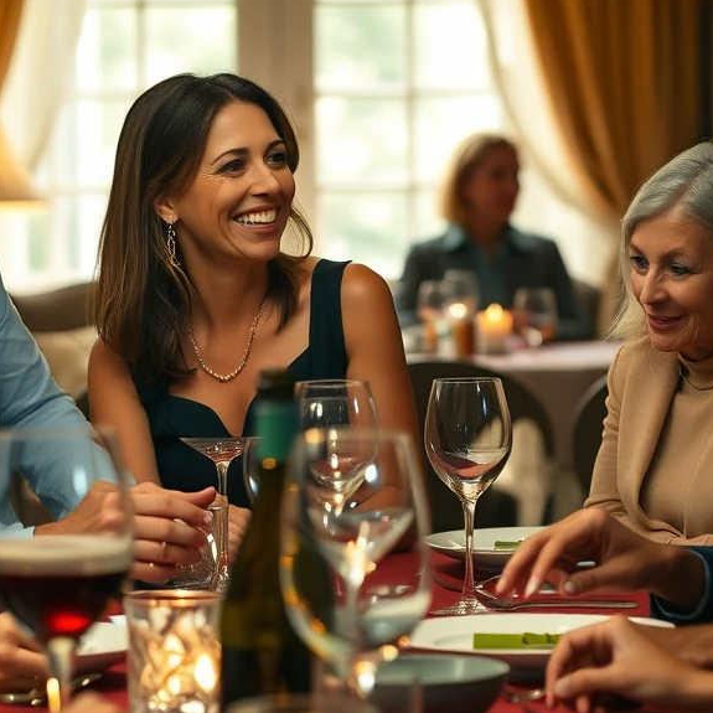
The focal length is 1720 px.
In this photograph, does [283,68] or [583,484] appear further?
[283,68]

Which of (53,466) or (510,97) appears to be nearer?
(53,466)

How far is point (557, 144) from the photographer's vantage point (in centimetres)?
689

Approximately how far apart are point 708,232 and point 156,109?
958mm

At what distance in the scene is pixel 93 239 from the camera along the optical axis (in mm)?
7081

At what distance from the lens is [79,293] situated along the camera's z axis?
557cm

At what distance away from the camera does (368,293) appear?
290 centimetres

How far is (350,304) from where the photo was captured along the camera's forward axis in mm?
2898

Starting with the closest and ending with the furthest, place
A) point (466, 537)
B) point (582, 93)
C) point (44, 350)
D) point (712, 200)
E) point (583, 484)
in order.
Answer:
point (466, 537), point (712, 200), point (583, 484), point (44, 350), point (582, 93)

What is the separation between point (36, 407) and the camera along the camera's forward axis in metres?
2.54

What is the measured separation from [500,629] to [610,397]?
114 cm

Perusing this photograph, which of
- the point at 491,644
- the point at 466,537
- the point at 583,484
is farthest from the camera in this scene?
the point at 583,484

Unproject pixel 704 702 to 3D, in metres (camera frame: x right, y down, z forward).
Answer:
(0.28, 0.28, 1.41)

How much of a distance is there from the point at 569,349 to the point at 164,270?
2810 mm

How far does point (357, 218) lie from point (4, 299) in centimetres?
453

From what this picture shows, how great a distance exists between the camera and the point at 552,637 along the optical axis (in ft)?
5.36

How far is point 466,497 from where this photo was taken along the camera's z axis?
6.36ft

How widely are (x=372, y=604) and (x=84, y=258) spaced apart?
19.9 feet

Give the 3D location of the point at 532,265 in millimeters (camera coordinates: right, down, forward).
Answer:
(645, -333, 6324)

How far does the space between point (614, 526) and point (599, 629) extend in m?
0.35

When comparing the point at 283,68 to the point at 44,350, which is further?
the point at 283,68

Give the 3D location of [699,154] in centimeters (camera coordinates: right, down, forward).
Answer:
(53, -31, 265)

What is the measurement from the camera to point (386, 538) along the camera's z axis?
4.11 feet
